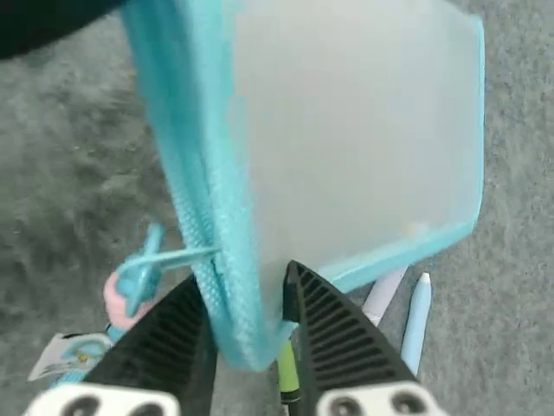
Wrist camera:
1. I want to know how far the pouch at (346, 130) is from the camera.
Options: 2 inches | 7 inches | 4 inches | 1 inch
7 inches
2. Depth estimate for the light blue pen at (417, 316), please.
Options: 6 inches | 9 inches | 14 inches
9 inches
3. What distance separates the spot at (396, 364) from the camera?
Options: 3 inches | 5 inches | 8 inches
3 inches
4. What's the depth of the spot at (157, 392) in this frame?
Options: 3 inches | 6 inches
3 inches
